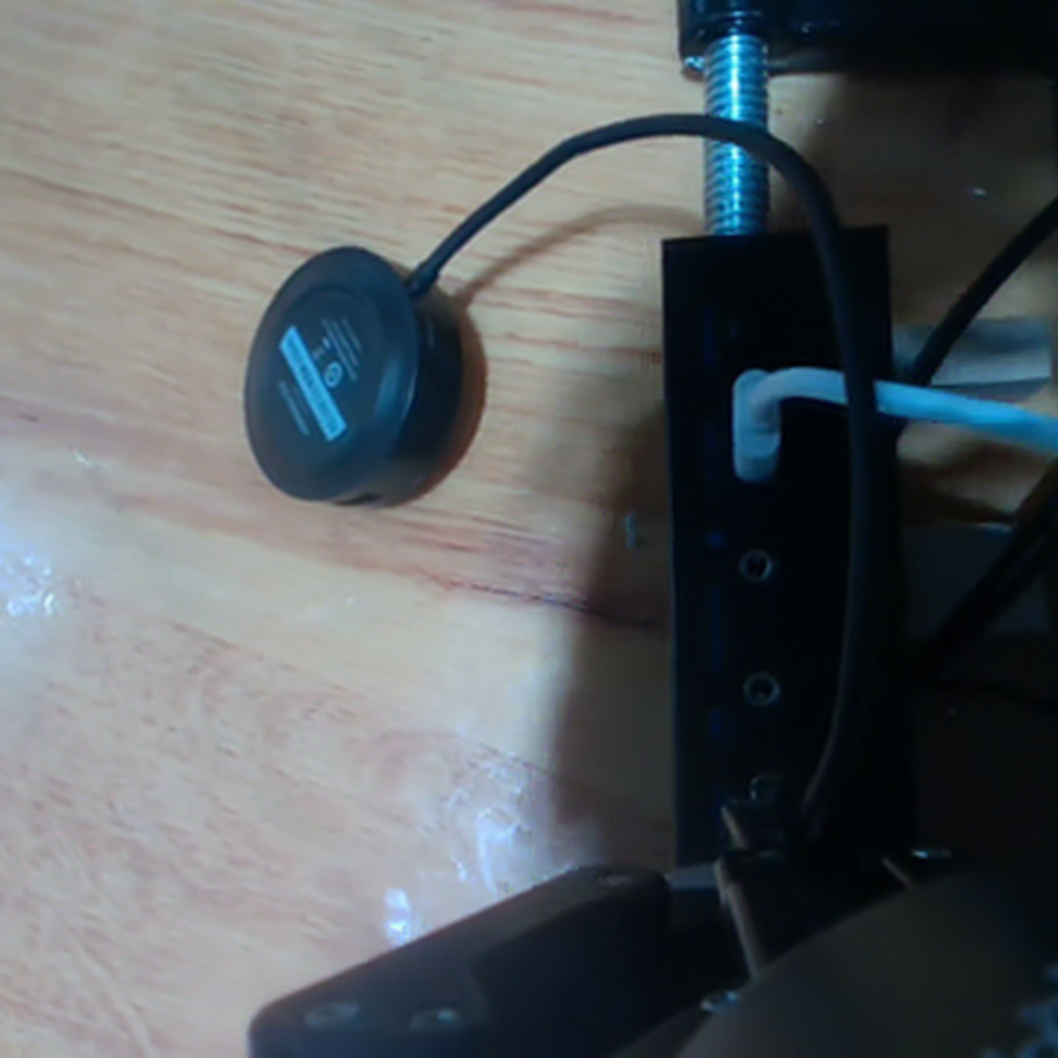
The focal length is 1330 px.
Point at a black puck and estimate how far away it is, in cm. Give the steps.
Location: (357, 357)
Endpoints: (339, 501), (370, 253)
Size in pixels = sqrt((370 - 339)^2 + (501 - 253)^2) = 250 px
Real size: about 5.8 cm
Depth = focal length * real size / size in pixels = 1330 * 5.8 / 250 = 30.9 cm
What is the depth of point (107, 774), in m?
0.333
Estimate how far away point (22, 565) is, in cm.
34.4
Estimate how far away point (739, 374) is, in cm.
24.3
